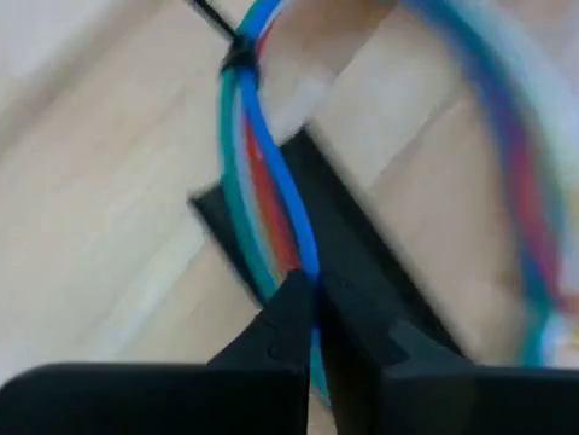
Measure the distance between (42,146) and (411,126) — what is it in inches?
5.57

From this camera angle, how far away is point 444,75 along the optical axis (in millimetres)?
171

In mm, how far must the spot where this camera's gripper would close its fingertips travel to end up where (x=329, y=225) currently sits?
41

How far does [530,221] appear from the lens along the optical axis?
6.50 inches

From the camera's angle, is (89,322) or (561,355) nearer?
(89,322)

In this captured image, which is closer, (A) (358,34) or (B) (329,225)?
(B) (329,225)

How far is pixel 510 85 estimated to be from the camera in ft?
0.579

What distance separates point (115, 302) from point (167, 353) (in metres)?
0.025

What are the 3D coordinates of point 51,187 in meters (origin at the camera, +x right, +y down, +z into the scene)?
(-0.083, -0.010, 0.131)

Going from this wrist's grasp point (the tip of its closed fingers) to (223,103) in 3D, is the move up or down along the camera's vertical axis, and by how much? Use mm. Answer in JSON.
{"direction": "up", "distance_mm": 63}

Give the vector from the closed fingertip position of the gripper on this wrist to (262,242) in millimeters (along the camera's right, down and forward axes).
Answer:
(-13, -12, 22)

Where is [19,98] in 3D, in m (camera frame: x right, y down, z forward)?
(-0.097, -0.043, 0.135)

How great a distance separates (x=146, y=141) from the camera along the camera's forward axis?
0.141 metres

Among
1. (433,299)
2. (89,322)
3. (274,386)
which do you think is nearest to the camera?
(274,386)

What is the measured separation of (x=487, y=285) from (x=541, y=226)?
3.6 centimetres

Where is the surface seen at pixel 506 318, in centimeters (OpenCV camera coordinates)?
(8.4, 3.9, 15.5)

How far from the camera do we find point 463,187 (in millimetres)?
162

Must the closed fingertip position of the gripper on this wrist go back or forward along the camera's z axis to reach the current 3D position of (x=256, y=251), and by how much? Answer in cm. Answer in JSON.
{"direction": "forward", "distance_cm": 2.3}

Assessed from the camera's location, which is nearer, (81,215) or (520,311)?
(81,215)

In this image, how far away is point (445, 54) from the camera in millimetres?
173

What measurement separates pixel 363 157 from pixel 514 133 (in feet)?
0.228

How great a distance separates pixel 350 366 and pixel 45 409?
0.141 ft

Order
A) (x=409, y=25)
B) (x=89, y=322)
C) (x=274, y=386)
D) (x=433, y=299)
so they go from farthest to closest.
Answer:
(x=409, y=25) → (x=433, y=299) → (x=89, y=322) → (x=274, y=386)

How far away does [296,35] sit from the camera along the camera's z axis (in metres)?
0.161

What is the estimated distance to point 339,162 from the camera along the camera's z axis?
154mm

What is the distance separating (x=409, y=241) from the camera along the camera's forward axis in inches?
6.05

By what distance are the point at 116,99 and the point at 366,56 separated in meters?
0.102
